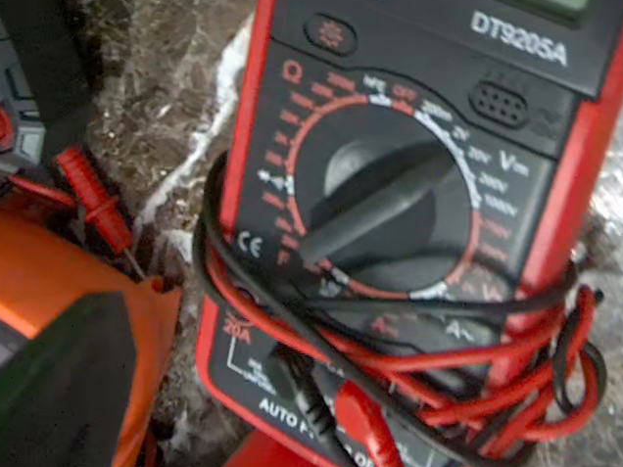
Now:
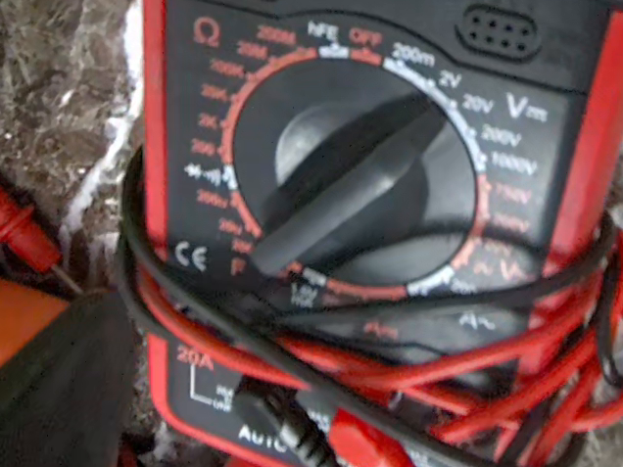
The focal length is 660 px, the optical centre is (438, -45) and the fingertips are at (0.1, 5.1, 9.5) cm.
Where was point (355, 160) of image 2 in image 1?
[384, 184]
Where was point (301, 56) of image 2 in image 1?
[356, 100]
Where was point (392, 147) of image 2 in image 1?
[412, 178]
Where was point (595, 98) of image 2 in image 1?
[565, 165]
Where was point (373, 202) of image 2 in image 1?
[393, 218]
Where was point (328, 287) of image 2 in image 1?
[349, 285]
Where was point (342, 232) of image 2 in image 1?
[367, 240]
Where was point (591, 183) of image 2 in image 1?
[557, 232]
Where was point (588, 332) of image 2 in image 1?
[549, 361]
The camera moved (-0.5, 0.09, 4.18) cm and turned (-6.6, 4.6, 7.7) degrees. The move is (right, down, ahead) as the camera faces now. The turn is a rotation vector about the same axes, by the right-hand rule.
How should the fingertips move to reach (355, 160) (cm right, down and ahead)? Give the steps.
Match in image 1: (384, 184)
Lens distortion: small, but non-square pixels can throw off triangulation
Depth: about 10.7 cm
Right of the camera: about -1.3 cm
Down from the camera: about 3.1 cm
From the fingertips = (right, down, depth) - fingertips = (-1.3, 3.1, 10.7) - (0.1, 5.1, 9.5) = (-1.4, -2.0, 1.2) cm
Would closing now pinch that exact spot? no
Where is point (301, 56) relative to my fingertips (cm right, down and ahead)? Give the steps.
Match in image 1: (356, 100)
Lens distortion: small, but non-square pixels can throw off triangulation
Depth: about 10.4 cm
Right of the camera = (x - centre x) * depth / focal length = (301 - 438) * 10.4 / 660 = -2.2 cm
Down from the camera = (y - centre y) * depth / focal length = (56 - (-45)) * 10.4 / 660 = 1.6 cm
From the fingertips = (right, down, depth) - fingertips = (-2.2, 1.6, 10.4) - (0.1, 5.1, 9.5) = (-2.3, -3.5, 0.9) cm
Would closing now pinch that exact spot? no
